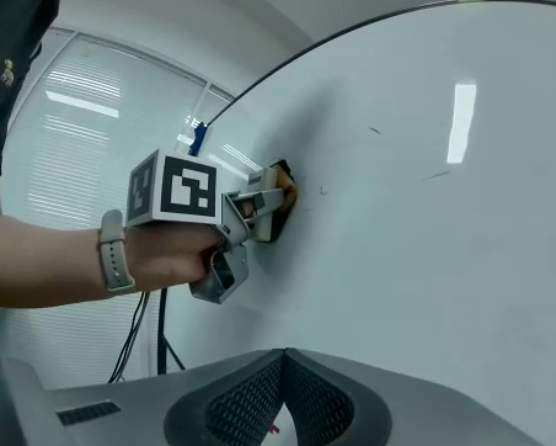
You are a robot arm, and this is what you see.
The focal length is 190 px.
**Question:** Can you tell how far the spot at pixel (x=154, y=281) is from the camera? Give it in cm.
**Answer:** Roughly 16.2 cm.

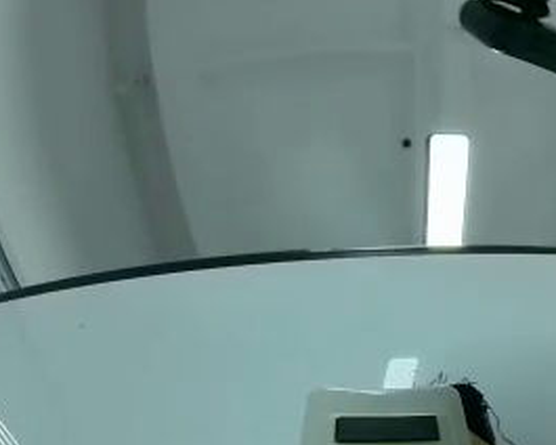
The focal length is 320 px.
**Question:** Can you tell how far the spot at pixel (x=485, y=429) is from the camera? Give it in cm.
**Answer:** Roughly 7.2 cm.

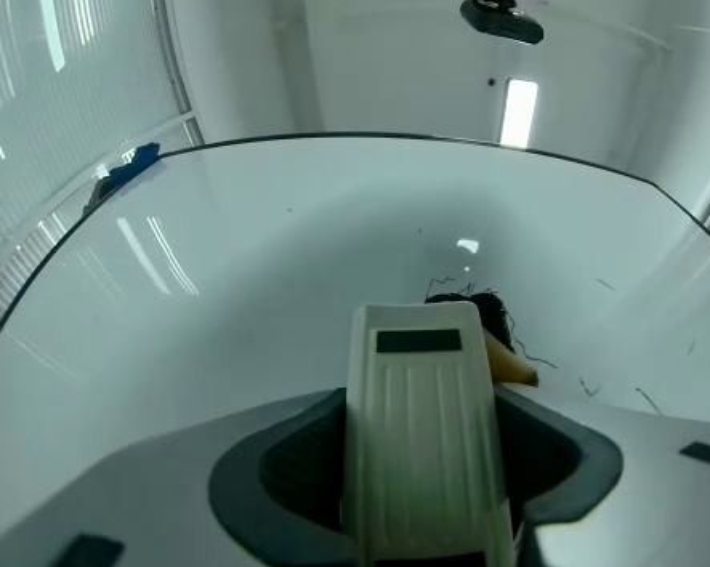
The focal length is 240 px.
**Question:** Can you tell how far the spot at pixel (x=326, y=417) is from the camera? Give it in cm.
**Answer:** Roughly 7.0 cm.

